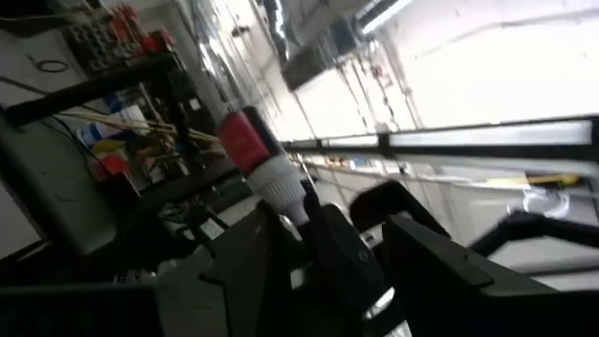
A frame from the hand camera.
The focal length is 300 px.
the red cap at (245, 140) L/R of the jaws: left
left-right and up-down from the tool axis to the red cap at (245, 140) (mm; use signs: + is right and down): (-30, -28)
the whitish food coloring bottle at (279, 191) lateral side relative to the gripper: left
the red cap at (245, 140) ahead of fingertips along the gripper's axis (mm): 10
